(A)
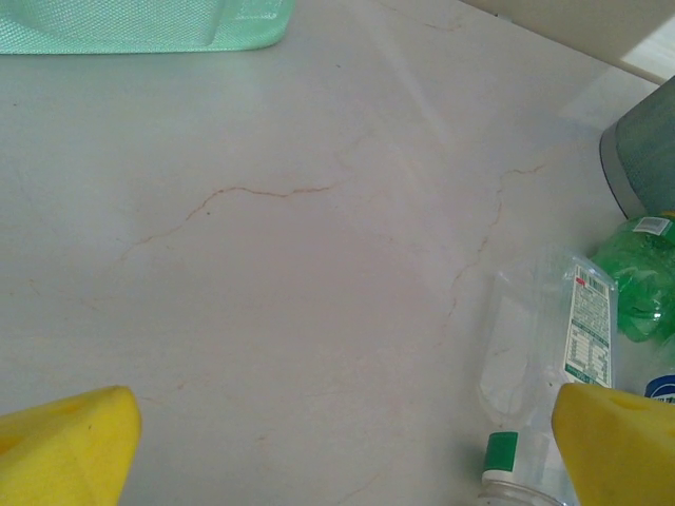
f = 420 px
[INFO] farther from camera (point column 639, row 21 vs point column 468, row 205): point column 639, row 21
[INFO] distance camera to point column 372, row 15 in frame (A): 369mm
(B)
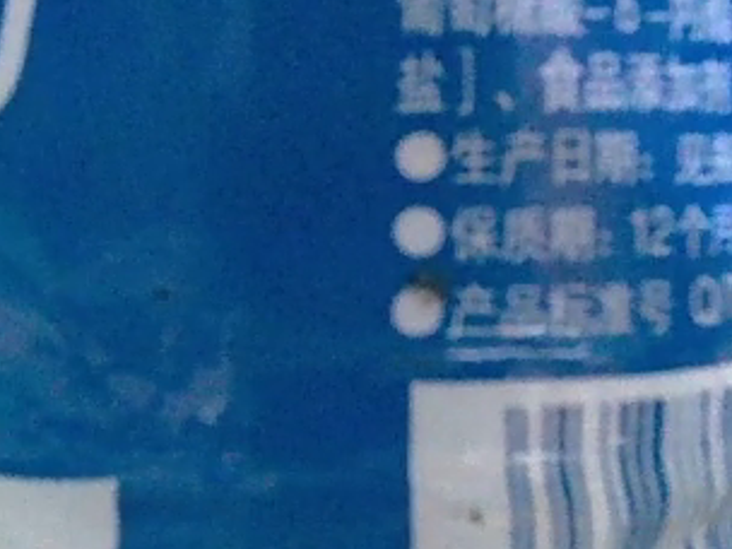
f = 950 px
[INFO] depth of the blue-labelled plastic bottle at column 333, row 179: 52mm
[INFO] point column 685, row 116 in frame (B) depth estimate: 59mm
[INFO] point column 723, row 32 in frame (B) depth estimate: 60mm
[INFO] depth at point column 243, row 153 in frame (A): 246mm
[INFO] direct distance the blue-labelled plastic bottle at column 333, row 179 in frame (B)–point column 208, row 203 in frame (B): 7mm
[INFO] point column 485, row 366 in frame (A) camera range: 252mm
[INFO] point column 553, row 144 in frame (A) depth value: 400mm
